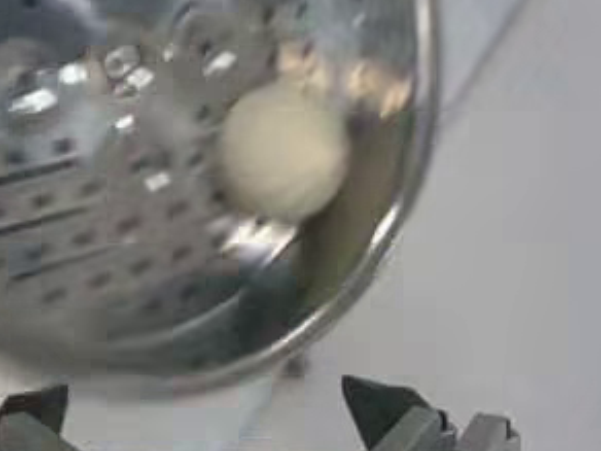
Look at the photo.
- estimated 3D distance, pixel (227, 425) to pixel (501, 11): 505 millimetres
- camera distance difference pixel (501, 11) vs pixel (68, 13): 440 millimetres
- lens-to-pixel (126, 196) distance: 336 millimetres
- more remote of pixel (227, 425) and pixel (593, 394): Pixel (227, 425)
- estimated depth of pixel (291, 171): 360 millimetres
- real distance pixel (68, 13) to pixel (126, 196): 93 millimetres
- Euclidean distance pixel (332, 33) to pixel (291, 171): 92 millimetres
